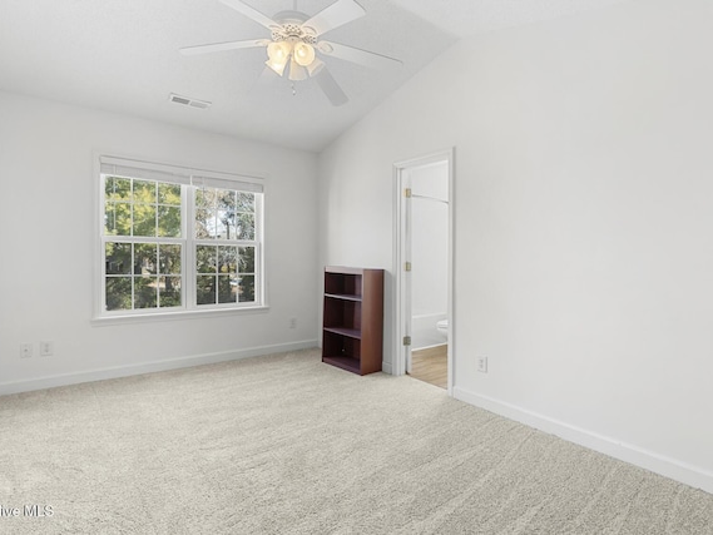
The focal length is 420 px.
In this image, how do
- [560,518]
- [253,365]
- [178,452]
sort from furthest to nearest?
[253,365] → [178,452] → [560,518]

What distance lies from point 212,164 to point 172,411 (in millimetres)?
2487

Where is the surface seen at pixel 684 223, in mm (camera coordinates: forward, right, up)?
(2267, 1714, 230)

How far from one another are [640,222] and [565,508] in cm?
157

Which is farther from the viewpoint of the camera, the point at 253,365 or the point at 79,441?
the point at 253,365

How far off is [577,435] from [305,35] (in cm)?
282

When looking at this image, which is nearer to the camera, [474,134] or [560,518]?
[560,518]

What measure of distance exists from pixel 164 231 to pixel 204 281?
658mm

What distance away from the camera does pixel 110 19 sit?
107 inches

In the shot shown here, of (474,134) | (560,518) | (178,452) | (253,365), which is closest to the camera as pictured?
(560,518)

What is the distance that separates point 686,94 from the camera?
2265 millimetres

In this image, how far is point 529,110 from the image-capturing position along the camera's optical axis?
2950 mm

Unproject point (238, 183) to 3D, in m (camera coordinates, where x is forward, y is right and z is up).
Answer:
(4.52, -1.28, 0.91)

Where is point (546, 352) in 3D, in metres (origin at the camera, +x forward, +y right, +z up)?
(2.89, 1.28, -0.57)

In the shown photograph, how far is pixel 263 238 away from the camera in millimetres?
4743

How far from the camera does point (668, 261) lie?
7.64 feet

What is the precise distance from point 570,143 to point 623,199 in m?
0.50

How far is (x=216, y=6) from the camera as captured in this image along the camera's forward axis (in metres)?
2.73

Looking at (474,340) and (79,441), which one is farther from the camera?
(474,340)

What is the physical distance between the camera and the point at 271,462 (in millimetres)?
2346

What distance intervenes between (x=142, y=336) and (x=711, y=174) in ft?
14.3

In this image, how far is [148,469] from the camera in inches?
88.2

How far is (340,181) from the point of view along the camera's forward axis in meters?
4.75
